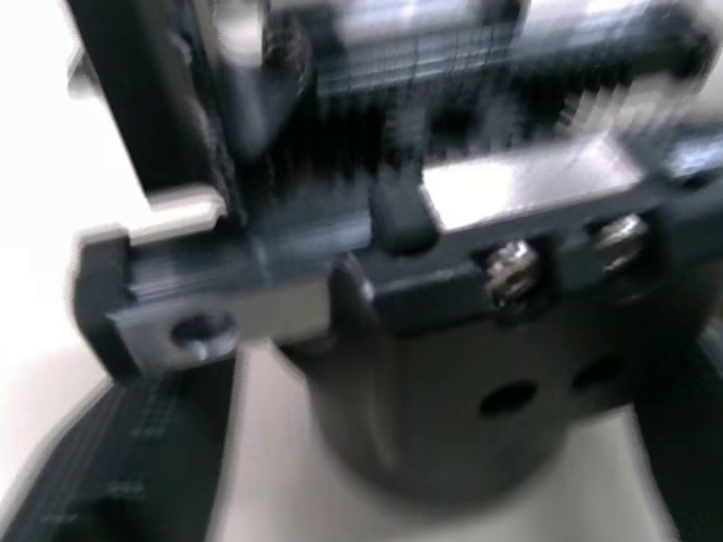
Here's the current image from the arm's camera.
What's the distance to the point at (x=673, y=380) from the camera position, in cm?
7.2 cm
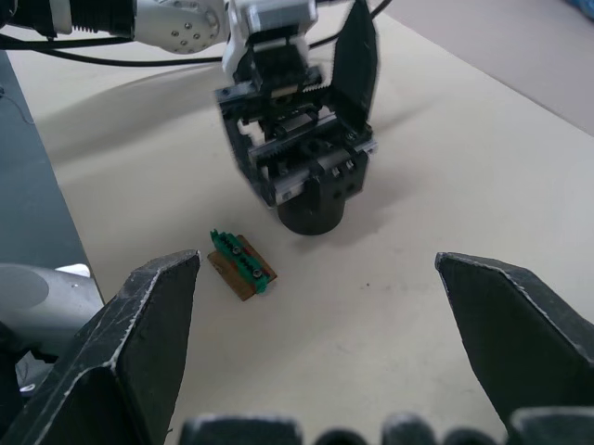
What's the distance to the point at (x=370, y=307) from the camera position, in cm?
20.9 cm
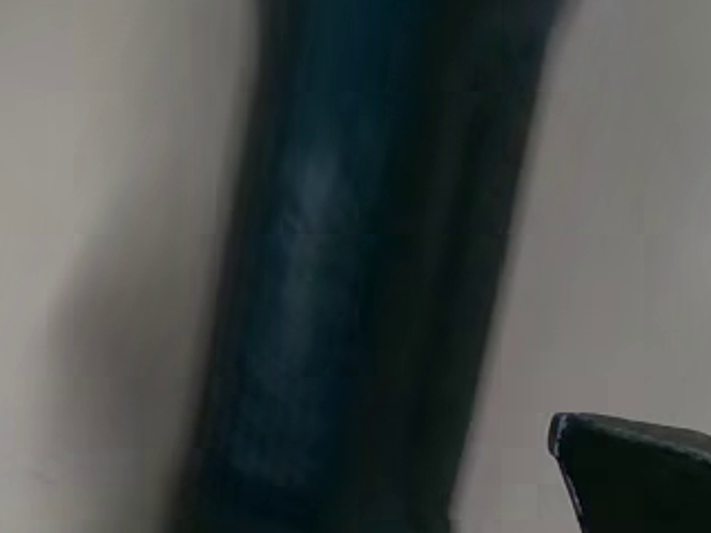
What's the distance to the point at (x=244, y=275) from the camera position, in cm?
8.9 cm
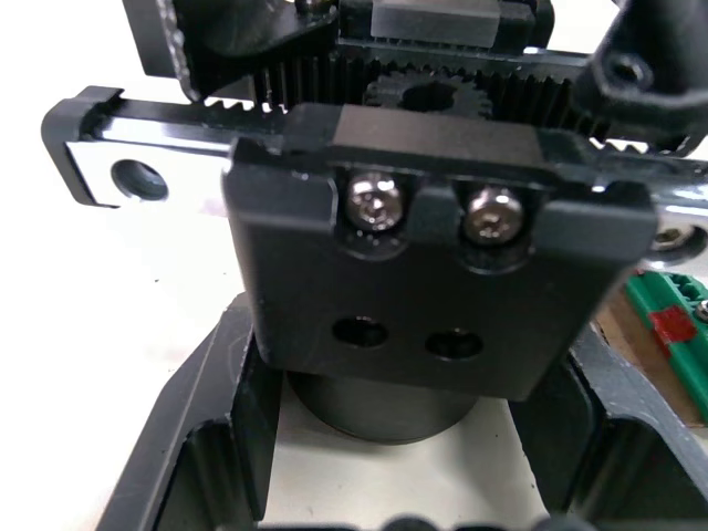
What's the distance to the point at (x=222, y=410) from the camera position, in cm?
5.8 cm
